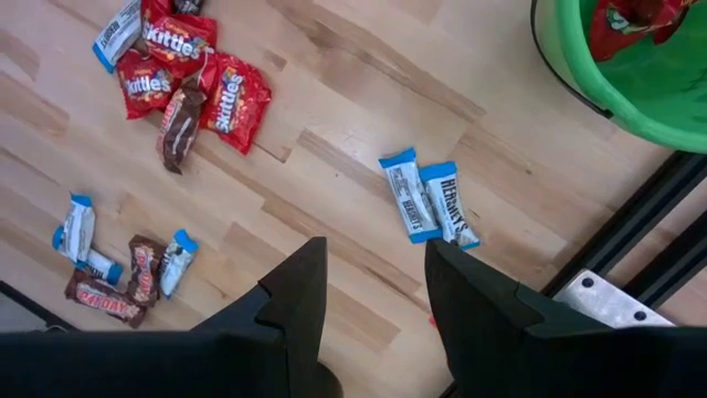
Horizontally in the image, is the green plastic bucket at 644,87 on the left or the right of the red candy packet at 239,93?
A. right B. left
A
Would the red candy packet be too wide for fingers opened to 22 mm?
A. Yes B. No
A
